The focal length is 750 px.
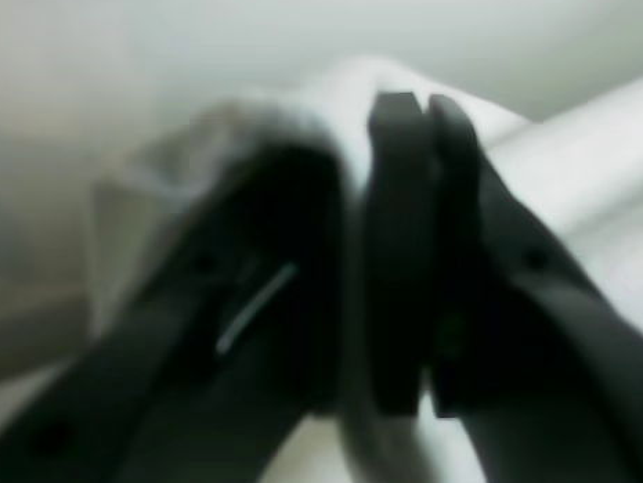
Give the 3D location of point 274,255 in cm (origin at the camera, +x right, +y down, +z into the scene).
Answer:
(-0.5, 0.1, 9.2)

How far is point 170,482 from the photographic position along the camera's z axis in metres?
0.073

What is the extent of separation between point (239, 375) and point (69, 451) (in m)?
0.024

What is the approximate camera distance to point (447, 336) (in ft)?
0.326

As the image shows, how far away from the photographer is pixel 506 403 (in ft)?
0.289

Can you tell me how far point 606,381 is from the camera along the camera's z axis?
0.068 metres

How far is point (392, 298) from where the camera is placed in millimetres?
97

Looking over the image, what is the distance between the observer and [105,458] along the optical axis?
2.53 inches

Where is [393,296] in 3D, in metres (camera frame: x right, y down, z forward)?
(0.009, 0.007, 0.097)

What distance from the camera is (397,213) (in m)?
0.096

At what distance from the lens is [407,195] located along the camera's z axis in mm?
96

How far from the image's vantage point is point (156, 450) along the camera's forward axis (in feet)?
0.231

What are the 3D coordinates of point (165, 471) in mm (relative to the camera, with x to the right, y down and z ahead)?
(-14, 21, 73)
